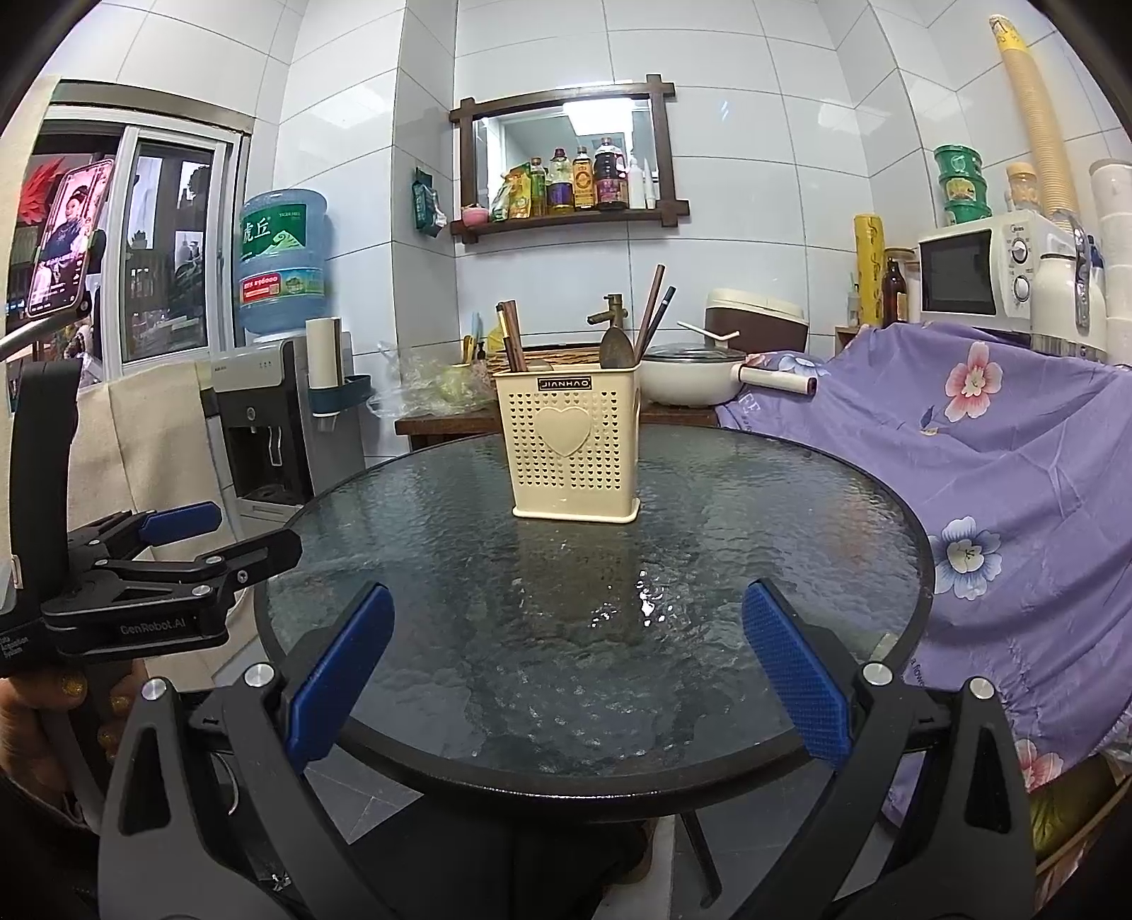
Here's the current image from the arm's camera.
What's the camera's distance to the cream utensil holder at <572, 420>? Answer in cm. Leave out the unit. 41.9
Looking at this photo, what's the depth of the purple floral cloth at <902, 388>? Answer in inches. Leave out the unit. 29.4
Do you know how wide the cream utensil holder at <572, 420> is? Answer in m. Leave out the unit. 0.134
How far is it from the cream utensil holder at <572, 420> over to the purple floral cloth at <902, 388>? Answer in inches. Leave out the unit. 32.3
